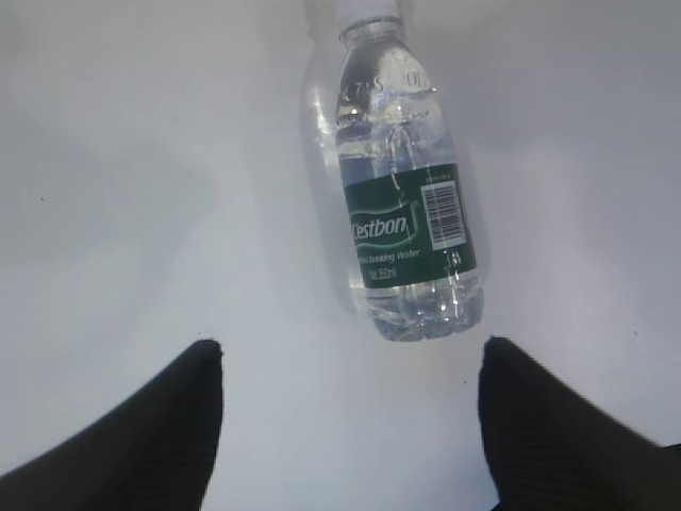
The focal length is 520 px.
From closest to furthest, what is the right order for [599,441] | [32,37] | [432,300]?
[599,441], [432,300], [32,37]

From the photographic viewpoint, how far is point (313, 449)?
318mm

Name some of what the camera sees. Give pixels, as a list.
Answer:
- water bottle (403,201)

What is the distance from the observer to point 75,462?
72mm

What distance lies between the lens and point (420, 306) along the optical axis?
26.0 centimetres

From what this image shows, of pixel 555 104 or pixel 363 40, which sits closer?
pixel 363 40

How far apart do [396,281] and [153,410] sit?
185mm

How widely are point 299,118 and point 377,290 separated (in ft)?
0.370

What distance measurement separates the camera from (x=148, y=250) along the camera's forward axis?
312mm

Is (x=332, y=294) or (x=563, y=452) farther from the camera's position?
(x=332, y=294)

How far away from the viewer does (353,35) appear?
0.277 meters

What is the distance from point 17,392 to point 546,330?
0.318 metres

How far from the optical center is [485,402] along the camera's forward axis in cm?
11.4

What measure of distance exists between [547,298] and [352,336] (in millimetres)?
118

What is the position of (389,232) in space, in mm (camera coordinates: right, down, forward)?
(25, -3, 261)

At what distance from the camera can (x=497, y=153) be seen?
1.014 ft

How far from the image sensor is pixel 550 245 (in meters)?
0.312

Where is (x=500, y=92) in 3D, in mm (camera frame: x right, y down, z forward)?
(93, -85, 307)
